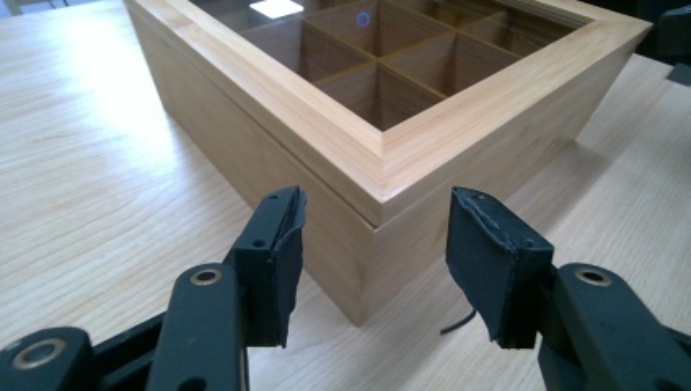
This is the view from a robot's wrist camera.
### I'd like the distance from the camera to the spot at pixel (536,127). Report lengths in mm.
172 mm

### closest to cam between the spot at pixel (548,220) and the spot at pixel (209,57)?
the spot at pixel (209,57)

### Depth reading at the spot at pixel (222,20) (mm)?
244 mm

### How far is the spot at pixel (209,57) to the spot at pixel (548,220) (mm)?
209 mm

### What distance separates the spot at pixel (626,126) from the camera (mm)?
289 mm

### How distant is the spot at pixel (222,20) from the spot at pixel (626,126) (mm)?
327 mm

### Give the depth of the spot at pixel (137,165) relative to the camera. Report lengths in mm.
230 mm

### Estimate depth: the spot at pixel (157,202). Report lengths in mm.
210 mm

